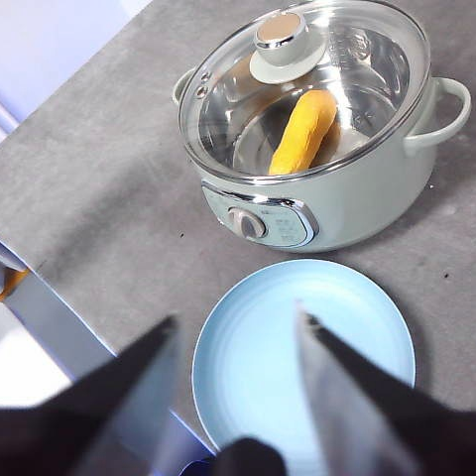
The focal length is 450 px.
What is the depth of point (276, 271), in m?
0.46
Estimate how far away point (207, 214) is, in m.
0.56
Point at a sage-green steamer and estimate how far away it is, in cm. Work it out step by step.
Location: (352, 198)
Endpoints: (207, 204), (428, 44)
Apparent size = √((428 - 207)² + (204 - 44)²) = 273 px
Physical size ≈ 24.2 cm
Depth = focal length × physical size / apparent size = 450 × 24.2 / 273 = 39.9 cm
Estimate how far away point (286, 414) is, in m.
0.40
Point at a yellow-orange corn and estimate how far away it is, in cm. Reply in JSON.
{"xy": [304, 132], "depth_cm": 45.7}
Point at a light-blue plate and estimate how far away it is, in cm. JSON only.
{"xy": [258, 347], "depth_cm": 43.7}
